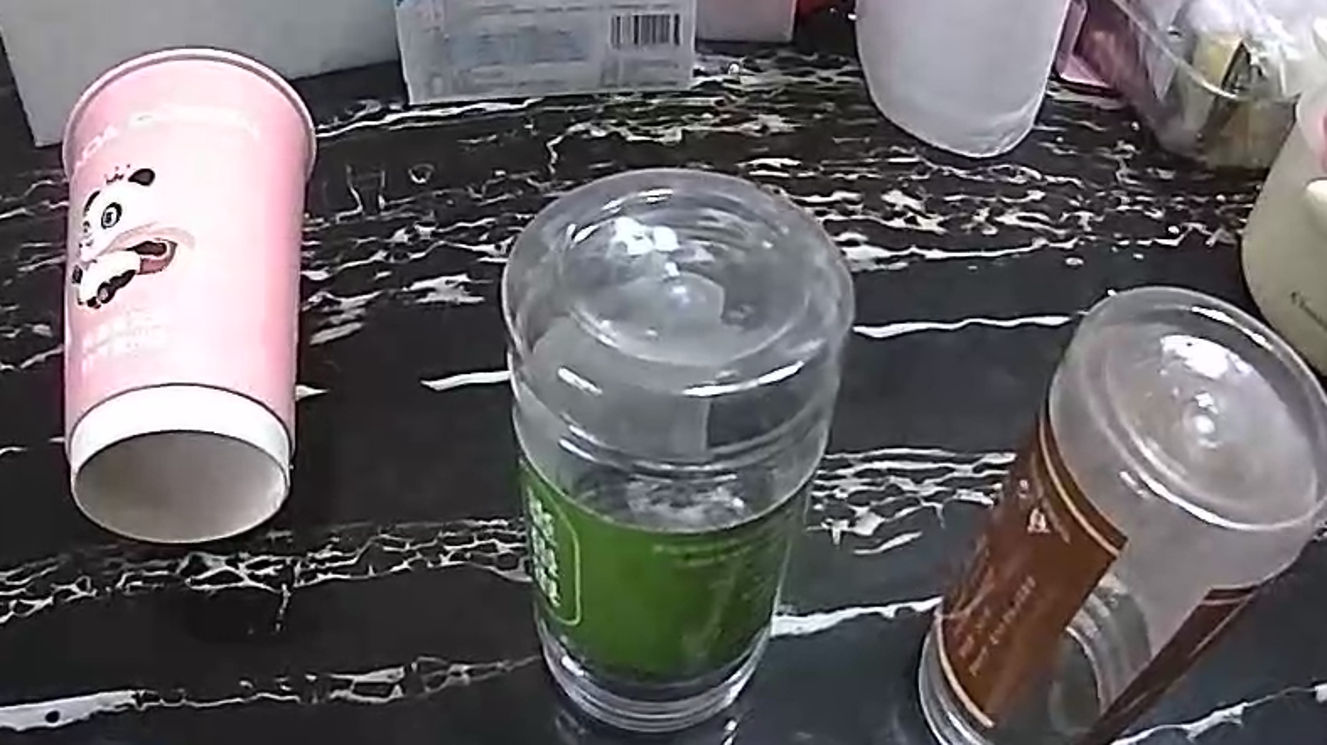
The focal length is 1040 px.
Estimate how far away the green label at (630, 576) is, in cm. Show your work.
True size ≈ 5.1 cm
Endpoints: (532, 565), (777, 593)
Size in pixels = √((777 − 532)² + (593 − 565)²) = 247 px
Depth = focal length × true size / size in pixels = 1040 × 5.1 / 247 = 21.5 cm
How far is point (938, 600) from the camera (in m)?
0.277
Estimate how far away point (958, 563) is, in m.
0.283
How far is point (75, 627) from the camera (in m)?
0.281
